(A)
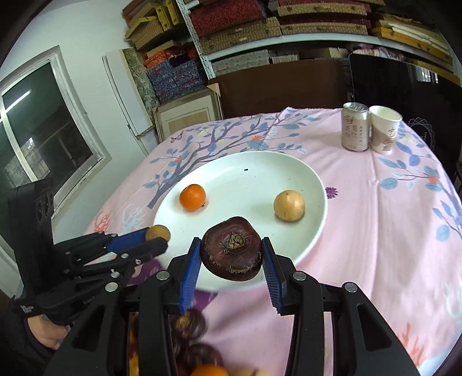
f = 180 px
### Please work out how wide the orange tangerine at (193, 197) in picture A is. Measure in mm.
46

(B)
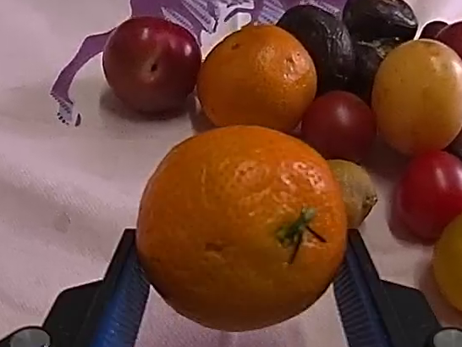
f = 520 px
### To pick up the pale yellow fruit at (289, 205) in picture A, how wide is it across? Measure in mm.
41

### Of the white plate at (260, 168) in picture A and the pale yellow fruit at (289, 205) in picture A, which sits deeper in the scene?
white plate

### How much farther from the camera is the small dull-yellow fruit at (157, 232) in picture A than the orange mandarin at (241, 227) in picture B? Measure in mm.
79

